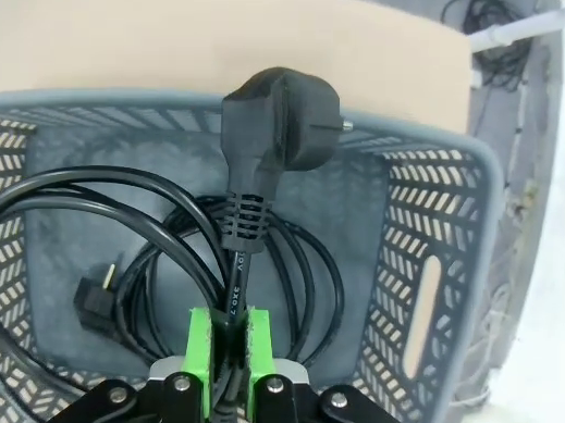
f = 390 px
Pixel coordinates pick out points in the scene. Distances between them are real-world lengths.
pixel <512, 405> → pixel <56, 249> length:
1559 mm
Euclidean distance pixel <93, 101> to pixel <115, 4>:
155 mm
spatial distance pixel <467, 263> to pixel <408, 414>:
116 mm
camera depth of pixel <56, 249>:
273 mm
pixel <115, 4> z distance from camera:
253 mm
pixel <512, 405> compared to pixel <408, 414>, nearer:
pixel <408, 414>
